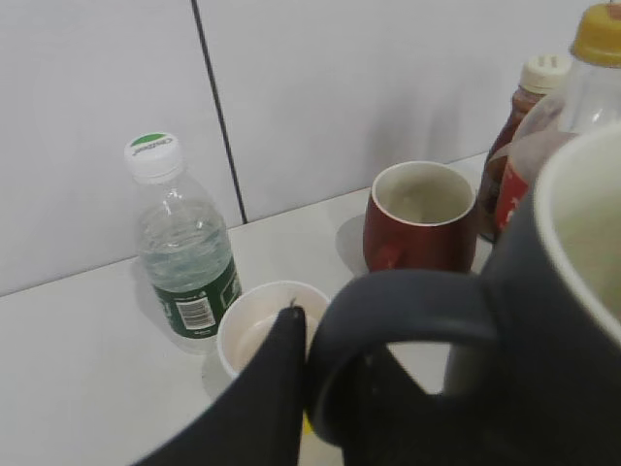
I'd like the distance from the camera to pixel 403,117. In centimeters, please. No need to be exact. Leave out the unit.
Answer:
47
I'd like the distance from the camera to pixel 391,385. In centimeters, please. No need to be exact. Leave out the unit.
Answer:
8
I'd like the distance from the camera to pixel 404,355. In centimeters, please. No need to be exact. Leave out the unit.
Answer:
36
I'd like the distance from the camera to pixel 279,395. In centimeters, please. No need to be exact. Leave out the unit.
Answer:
8
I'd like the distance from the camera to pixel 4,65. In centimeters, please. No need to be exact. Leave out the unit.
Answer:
32
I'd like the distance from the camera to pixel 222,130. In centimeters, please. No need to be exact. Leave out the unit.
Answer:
42
